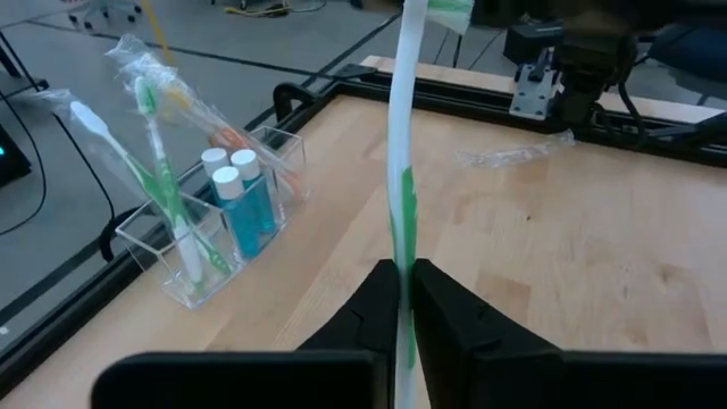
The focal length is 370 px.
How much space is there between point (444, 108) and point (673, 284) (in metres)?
0.36

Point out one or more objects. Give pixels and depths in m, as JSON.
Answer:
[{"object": "wrapped toothbrush", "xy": [400, 194], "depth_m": 0.105}]

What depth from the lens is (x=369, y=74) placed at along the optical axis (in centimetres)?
64.1

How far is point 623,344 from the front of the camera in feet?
0.97

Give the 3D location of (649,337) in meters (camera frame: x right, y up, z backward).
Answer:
(0.232, -0.106, -0.298)

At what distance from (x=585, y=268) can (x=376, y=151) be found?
0.924 feet

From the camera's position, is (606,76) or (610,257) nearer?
(610,257)

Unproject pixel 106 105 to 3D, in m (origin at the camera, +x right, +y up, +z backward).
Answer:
(-1.722, 0.683, -2.407)

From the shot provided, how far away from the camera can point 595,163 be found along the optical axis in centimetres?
47.3

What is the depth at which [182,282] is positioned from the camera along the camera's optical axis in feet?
1.08

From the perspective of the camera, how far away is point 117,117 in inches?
89.63

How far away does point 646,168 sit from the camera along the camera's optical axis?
463 mm

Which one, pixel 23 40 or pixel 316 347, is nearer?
pixel 316 347

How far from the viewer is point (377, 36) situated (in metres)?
3.31

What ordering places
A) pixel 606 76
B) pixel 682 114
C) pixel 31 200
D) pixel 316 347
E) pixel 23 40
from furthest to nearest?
pixel 23 40, pixel 31 200, pixel 682 114, pixel 606 76, pixel 316 347

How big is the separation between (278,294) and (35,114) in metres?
2.90

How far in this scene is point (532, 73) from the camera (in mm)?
613

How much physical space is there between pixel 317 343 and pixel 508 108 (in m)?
0.56
